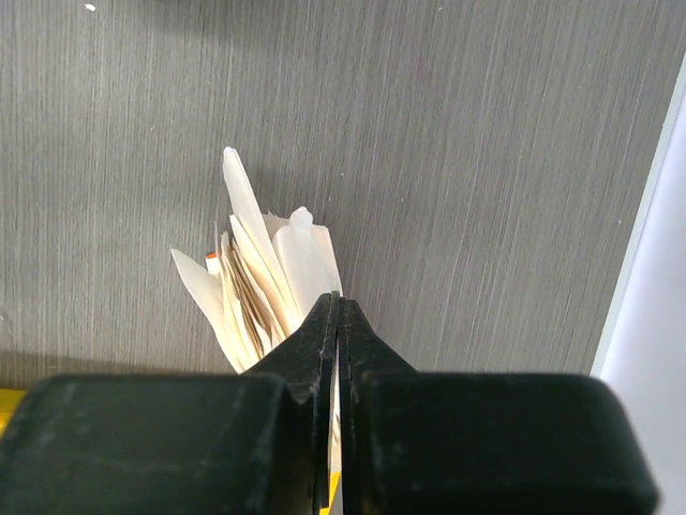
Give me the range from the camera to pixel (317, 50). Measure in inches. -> 12.5 inches
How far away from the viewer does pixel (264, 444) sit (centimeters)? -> 3.5 centimeters
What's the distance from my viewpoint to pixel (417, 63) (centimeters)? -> 33.9 centimeters
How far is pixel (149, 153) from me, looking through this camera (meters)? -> 0.303 meters
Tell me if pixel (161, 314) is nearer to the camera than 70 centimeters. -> yep
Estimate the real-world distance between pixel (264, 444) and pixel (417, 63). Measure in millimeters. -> 356 millimeters
